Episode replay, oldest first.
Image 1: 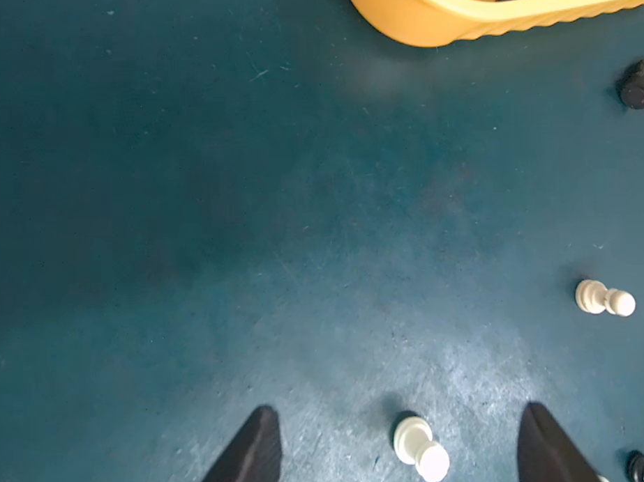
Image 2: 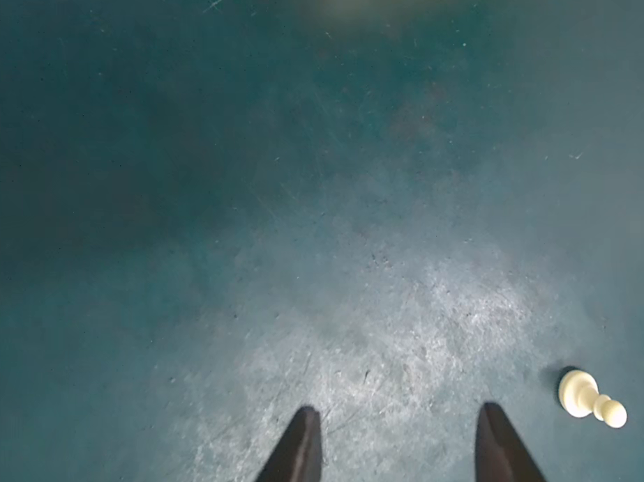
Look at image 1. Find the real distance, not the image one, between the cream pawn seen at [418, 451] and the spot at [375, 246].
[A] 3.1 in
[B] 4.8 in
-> A
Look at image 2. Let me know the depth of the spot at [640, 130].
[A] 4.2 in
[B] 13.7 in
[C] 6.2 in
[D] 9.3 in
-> D
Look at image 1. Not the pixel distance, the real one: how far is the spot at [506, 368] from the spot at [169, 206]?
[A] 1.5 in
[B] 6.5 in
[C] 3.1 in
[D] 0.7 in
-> B
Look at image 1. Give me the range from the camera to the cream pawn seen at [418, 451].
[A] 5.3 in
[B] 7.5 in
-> B
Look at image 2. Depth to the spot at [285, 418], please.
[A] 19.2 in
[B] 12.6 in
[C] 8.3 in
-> C
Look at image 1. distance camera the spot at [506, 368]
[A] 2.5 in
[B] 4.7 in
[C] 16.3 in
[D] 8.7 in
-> D
